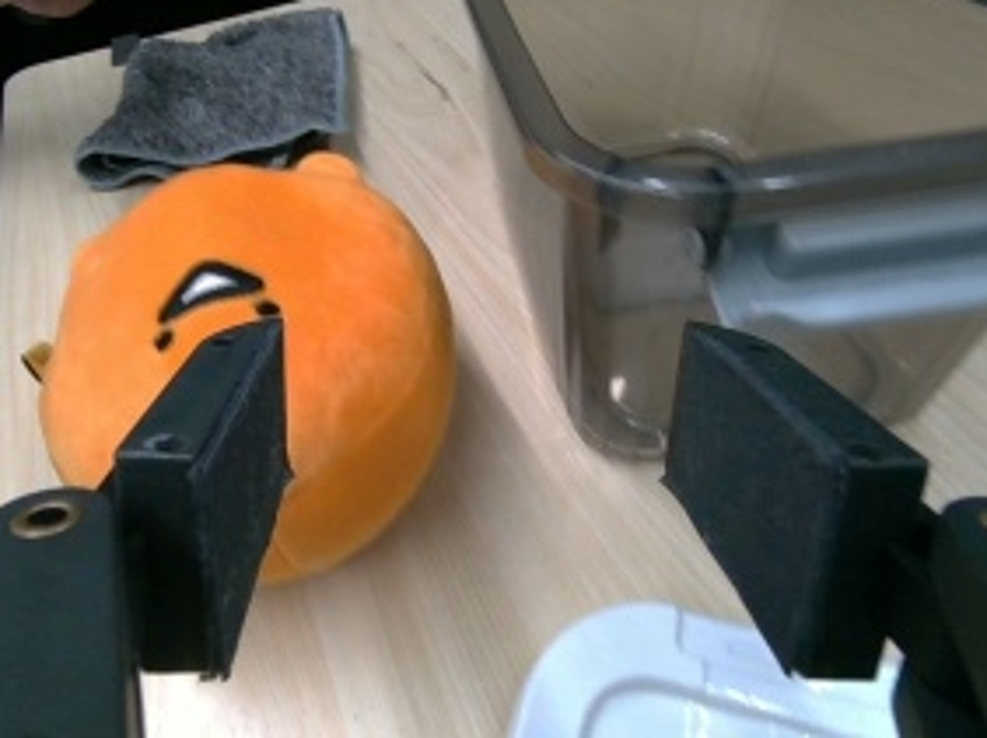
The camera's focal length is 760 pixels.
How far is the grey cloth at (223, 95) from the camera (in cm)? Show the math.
True size ≈ 13.8 cm
Edge pixels: (112, 112), (348, 78)
Apparent size = √((348 − 112)² + (112 − 78)²) = 238 px
Distance = focal length × true size / apparent size = 760 × 13.8 / 238 = 44.1 cm
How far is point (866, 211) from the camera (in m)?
0.166
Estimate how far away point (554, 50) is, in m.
0.361
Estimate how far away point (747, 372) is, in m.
0.085
